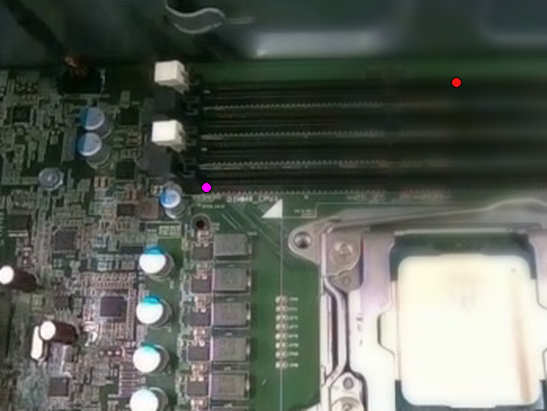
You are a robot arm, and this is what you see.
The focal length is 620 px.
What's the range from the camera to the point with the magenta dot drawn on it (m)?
0.195 metres

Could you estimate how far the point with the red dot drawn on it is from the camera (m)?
0.199 metres

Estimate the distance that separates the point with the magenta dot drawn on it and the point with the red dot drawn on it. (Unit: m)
0.087 metres

